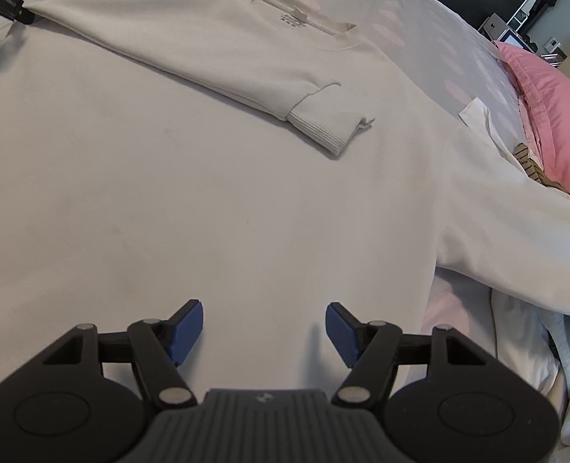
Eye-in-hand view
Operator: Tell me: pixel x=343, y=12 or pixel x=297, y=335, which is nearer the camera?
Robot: Pixel x=297, y=335 is in front.
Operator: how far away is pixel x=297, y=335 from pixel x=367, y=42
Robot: That's roughly 15.8 inches.
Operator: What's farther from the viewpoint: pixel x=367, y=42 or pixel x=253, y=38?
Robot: Pixel x=367, y=42, by depth.
